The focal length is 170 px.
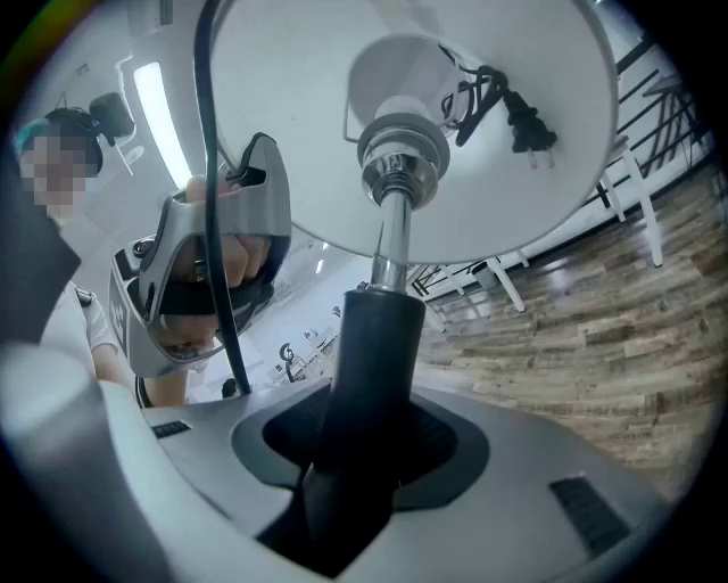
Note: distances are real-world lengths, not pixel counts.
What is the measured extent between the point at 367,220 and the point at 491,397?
1.263 metres

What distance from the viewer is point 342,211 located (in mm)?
149

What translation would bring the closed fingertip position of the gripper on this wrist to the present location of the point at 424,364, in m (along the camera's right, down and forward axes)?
(0.642, 0.736, 1.590)

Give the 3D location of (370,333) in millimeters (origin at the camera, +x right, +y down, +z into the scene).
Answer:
(2, 17, 69)

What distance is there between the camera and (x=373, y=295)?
71mm

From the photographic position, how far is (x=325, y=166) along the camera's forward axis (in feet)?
0.442

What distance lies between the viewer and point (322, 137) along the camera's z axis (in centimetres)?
12.4

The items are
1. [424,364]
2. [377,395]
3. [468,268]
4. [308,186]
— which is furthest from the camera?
[468,268]

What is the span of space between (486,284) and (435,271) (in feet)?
3.875

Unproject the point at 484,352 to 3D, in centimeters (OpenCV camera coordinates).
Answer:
(96.3, 49.9, 119.1)

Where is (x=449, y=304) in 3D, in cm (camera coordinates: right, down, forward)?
(124.5, 20.1, 237.6)

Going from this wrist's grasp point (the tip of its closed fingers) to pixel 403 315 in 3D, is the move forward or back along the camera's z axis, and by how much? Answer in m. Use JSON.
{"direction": "back", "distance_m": 0.035}

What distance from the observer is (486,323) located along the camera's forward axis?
1.440m

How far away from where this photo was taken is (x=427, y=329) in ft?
7.566

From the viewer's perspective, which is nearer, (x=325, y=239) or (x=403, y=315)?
(x=403, y=315)

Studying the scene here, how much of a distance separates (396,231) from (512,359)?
54.61 inches

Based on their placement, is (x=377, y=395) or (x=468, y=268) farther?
(x=468, y=268)

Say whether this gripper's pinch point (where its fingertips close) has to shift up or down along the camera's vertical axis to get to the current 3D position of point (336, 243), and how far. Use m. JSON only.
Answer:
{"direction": "up", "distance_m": 0.099}

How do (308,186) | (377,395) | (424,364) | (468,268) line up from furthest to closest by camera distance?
(468,268) > (424,364) > (308,186) > (377,395)

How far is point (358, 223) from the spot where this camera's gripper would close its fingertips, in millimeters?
125

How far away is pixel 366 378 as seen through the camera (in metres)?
0.066

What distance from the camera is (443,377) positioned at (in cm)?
133.8

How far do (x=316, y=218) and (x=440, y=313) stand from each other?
2545 mm

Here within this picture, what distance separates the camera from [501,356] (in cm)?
101.6

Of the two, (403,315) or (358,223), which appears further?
(358,223)

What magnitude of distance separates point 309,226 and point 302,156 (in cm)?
6.7

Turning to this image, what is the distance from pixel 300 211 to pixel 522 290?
6.482 feet
